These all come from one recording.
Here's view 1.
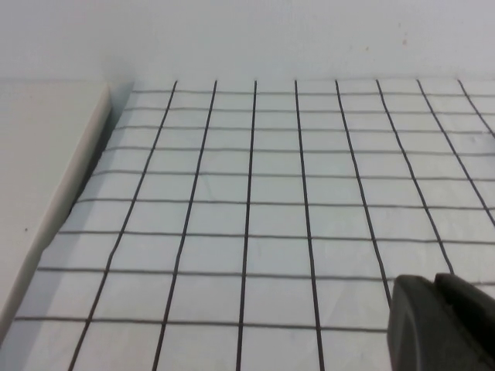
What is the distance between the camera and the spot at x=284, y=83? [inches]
22.6

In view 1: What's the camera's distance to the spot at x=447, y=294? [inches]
3.9

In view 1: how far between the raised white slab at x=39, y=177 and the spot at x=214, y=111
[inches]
7.7

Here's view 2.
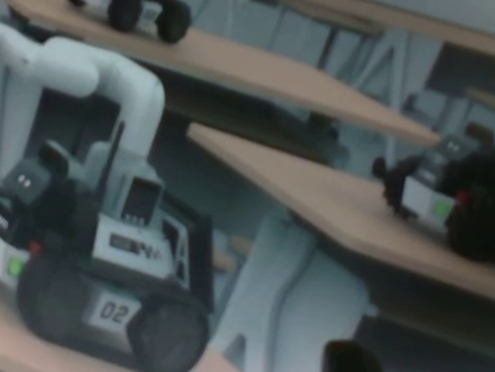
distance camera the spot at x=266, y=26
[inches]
5.8

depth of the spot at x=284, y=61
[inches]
5.7

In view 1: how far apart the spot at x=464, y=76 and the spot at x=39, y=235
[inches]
19.8

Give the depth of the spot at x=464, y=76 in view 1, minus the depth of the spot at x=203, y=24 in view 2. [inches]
16.6

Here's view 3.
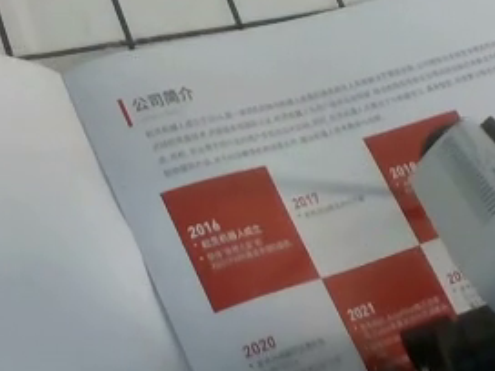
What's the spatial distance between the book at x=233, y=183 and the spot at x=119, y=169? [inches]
1.9

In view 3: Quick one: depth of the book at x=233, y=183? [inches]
17.7

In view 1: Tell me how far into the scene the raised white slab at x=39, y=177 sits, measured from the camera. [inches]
16.9

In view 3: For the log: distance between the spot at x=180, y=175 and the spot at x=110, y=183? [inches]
1.2

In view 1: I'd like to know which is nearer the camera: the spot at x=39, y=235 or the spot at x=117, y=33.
spot at x=39, y=235

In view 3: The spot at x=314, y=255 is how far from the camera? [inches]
17.5

